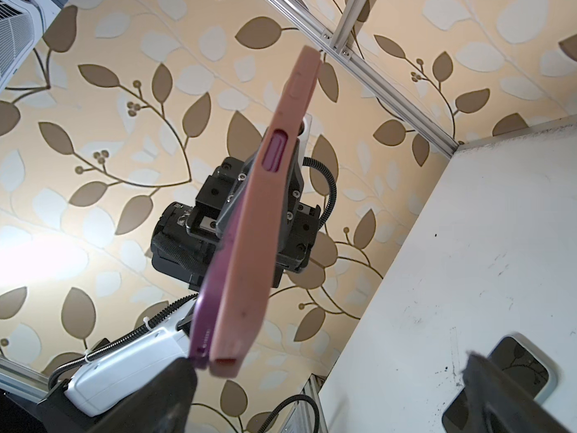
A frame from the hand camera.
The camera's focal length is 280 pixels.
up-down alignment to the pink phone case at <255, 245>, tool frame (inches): 1.8 up
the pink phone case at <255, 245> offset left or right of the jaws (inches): 0.8 left
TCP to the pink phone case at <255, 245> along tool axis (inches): 0.2
